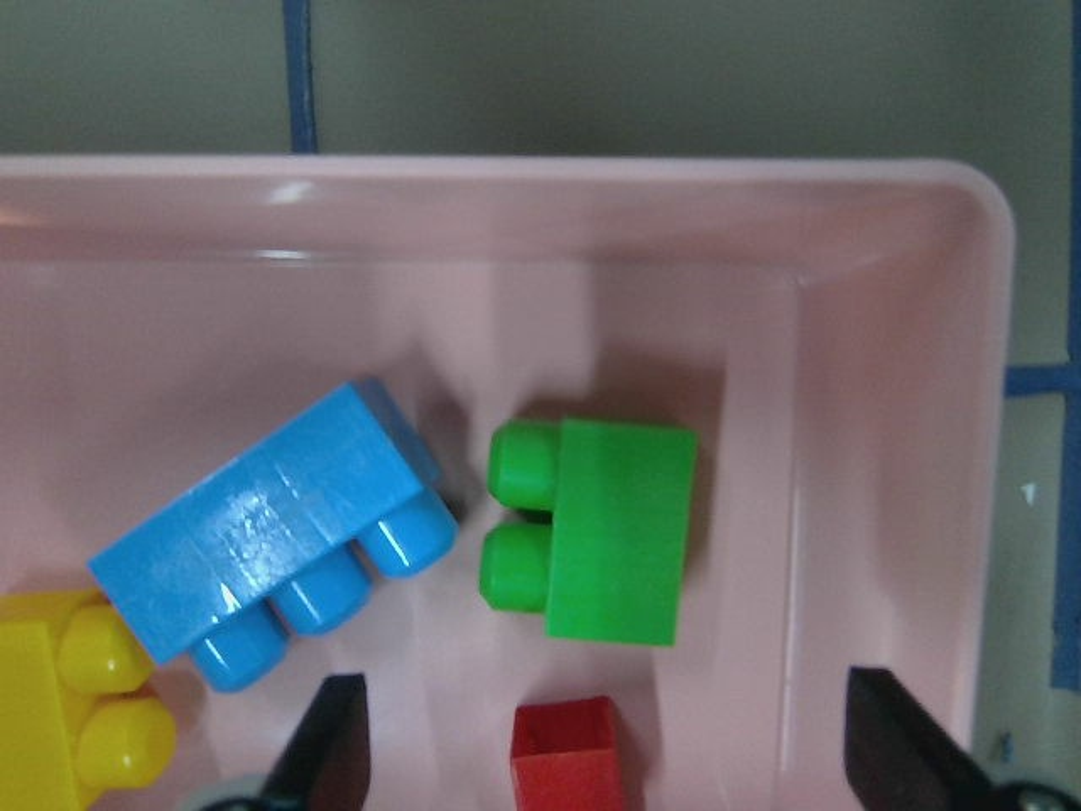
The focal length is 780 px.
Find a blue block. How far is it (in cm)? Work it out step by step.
Position in the image: (260, 536)
Opposite edges: (227, 463), (337, 625)
Size in the image = sqrt((337 - 227)**2 + (625 - 463)**2) = 196 px
Real size ~ 5.7 cm
Distance = focal length * real size / size in the image = 780 * 5.7 / 196 = 22.7 cm
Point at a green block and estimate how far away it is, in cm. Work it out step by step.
Position in the image: (602, 570)
Opposite edges: (577, 637), (595, 421)
Size in the image = sqrt((595 - 577)**2 + (637 - 421)**2) = 217 px
Real size ~ 6.2 cm
Distance = focal length * real size / size in the image = 780 * 6.2 / 217 = 22.3 cm
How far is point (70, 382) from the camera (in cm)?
25.5
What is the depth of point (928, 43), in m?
0.238
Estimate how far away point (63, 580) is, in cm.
26.2
